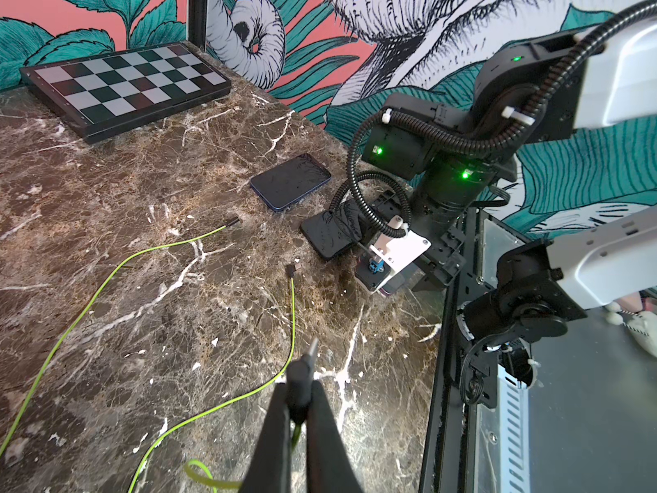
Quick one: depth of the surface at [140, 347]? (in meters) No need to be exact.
0.26 m

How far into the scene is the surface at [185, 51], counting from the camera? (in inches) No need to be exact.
20 in

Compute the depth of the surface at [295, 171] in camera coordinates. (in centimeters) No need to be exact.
48 cm

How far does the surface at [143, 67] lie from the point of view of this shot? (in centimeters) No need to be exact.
44 cm

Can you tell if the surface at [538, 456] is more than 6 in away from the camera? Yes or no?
yes

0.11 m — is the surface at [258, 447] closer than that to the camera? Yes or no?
yes

